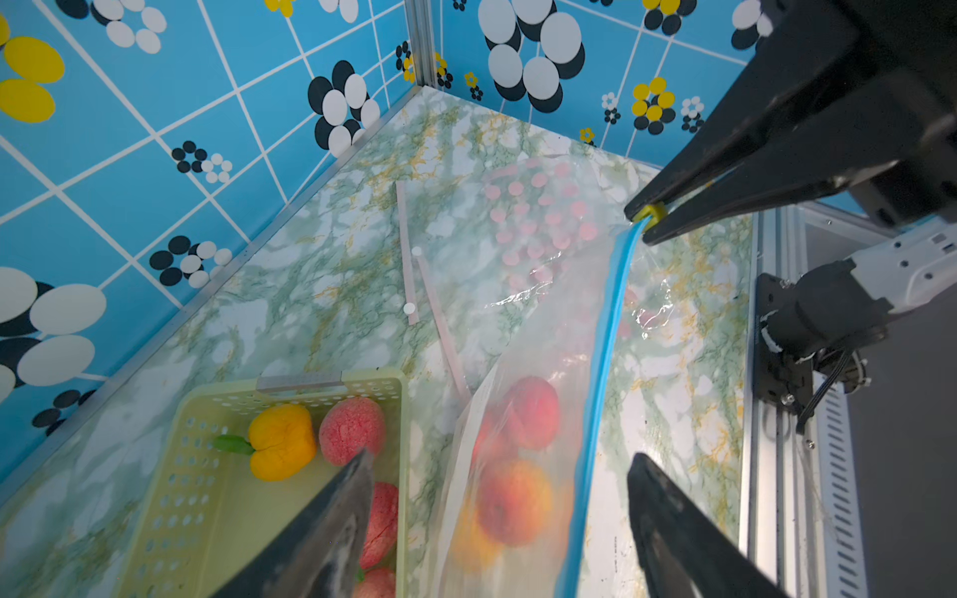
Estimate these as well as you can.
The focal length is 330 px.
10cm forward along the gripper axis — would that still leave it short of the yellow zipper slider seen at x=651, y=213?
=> No
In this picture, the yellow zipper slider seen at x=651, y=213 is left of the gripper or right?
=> right
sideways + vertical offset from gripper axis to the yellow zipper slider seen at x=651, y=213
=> Right by 6.5cm, up by 4.9cm
